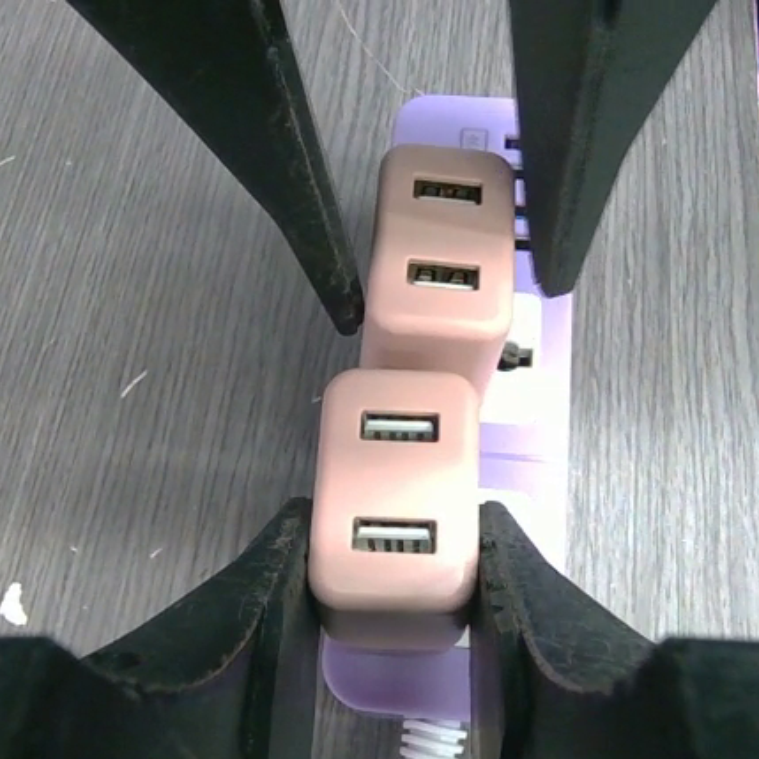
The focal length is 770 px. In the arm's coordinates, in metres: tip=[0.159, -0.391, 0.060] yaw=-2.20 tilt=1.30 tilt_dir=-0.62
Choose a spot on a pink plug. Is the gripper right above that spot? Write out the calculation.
Pink plug: at (397, 505)
Spot straight below the gripper: (390, 521)
Gap right in the image ≈ 0.004 m
Gap up in the image ≈ -0.008 m, ignoring height (the point only appears above the landing spot because of the viewpoint)
Image right, in the arm's axes = (cos(yaw), sin(yaw)) = (cos(-2.20), sin(-2.20)) = (-0.589, -0.808)
Image up, in the arm's axes = (-sin(yaw), cos(yaw)) = (0.808, -0.589)
Move = gap right · image right + gap up · image up = 0.004 · (-0.589, -0.808) + (-0.008) · (0.808, -0.589) = (-0.009, 0.001) m
Goal = tip + move = (0.159, -0.391) + (-0.009, 0.001) = (0.150, -0.390) m
Length of the move = √((-0.009)² + 0.001²) = 0.009 m
Lined up (within 0.02 m)? 0.009 < 0.02, so yes
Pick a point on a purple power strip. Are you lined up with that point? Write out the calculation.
Purple power strip: at (453, 121)
Spot straight below the gripper: (390, 521)
Gap right in the image ≈ 0.016 m
Gap up in the image ≈ 0.109 m
Image right, in the arm's axes = (cos(yaw), sin(yaw)) = (cos(-2.20), sin(-2.20)) = (-0.589, -0.808)
Image up, in the arm's axes = (-sin(yaw), cos(yaw)) = (0.808, -0.589)
Move = gap right · image right + gap up · image up = 0.016 · (-0.589, -0.808) + 0.109 · (0.808, -0.589) = (0.079, -0.077) m
Goal = tip + move = (0.159, -0.391) + (0.079, -0.077) = (0.238, -0.468) m
Length of the move = √(0.079² + (-0.077)²) = 0.110 m
Lined up (within 0.02 m)? 0.110 ≥ 0.02, so no
